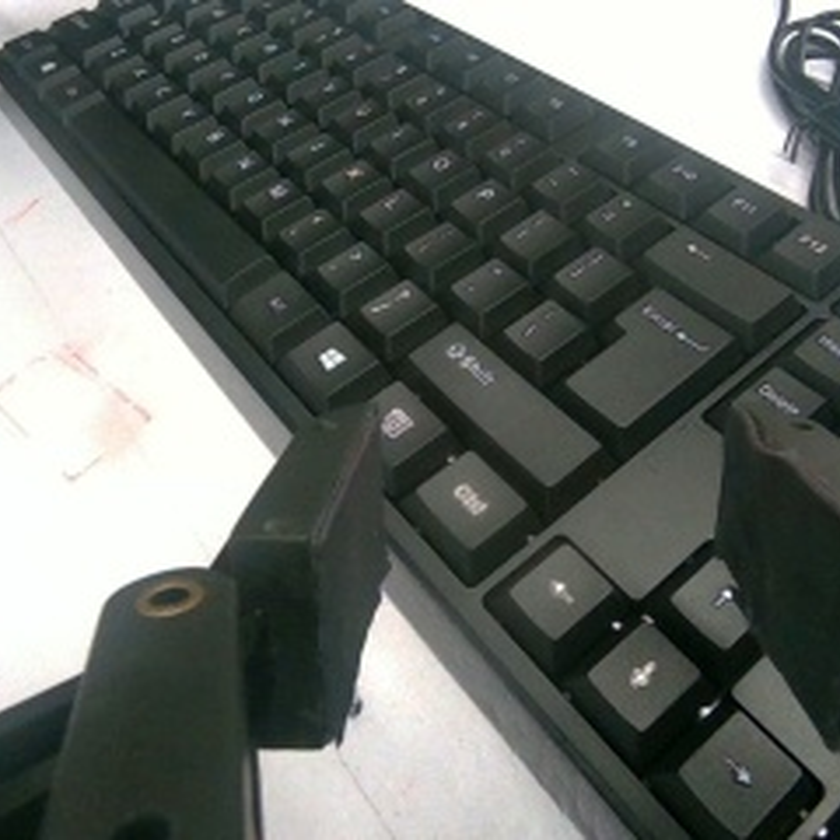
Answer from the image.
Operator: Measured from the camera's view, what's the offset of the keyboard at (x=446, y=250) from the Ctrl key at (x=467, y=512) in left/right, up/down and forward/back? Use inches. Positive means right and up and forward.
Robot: -0.2, 2.3, 1.6
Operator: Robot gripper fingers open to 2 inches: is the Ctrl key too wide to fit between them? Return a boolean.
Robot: false
